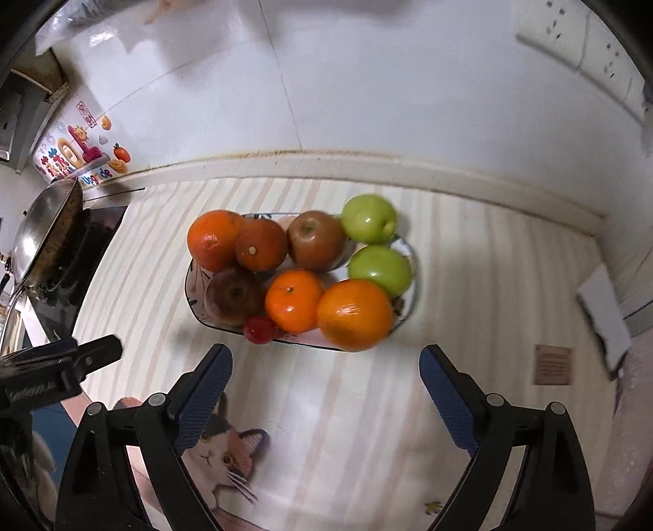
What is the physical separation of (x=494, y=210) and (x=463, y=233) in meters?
0.08

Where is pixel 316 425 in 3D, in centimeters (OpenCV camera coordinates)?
(-0.8, 14.2, 21.5)

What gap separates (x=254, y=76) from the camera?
0.746 feet

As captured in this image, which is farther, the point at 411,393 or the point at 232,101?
the point at 232,101

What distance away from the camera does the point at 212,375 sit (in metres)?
0.09

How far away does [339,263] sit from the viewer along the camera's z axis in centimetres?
28.1

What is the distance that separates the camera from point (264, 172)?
372mm

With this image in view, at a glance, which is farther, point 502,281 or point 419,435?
point 502,281

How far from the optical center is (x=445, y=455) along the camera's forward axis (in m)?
0.18

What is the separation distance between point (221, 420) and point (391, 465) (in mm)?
182

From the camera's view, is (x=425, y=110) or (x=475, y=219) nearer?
(x=425, y=110)

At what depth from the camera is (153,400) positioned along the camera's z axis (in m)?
0.07

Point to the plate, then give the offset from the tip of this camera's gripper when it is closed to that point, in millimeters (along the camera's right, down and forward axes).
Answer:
(410, 261), offset (86, -53, 119)

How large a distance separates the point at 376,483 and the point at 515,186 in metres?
0.40

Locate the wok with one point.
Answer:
(44, 228)

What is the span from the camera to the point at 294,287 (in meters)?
0.22

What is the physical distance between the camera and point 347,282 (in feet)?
0.67

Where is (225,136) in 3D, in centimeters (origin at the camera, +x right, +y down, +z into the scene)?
(-15.5, -22.0, 32.6)

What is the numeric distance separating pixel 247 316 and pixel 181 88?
33.5 cm
